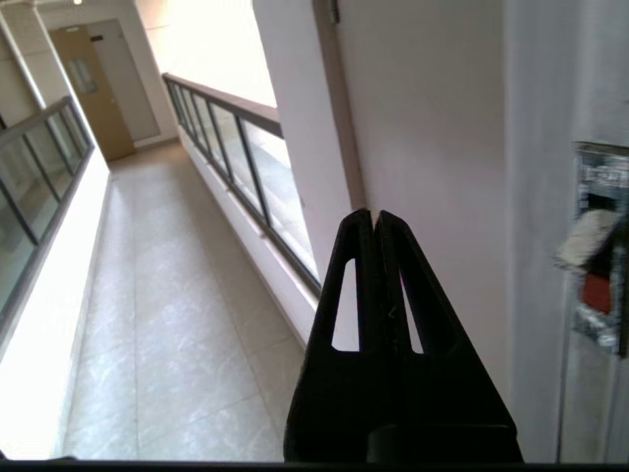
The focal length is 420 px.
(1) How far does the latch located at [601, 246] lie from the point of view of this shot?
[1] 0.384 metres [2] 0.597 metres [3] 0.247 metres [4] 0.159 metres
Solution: [4] 0.159 metres
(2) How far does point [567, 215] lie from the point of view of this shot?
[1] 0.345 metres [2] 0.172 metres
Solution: [2] 0.172 metres
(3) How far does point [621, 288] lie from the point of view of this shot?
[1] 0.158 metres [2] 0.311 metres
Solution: [1] 0.158 metres
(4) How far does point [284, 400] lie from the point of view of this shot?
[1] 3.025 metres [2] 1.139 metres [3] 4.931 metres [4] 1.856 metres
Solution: [4] 1.856 metres
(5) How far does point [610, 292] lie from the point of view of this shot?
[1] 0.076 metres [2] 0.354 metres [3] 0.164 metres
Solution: [3] 0.164 metres
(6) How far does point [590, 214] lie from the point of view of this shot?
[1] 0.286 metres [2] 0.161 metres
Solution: [2] 0.161 metres
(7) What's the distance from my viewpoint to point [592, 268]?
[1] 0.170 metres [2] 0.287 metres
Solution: [1] 0.170 metres
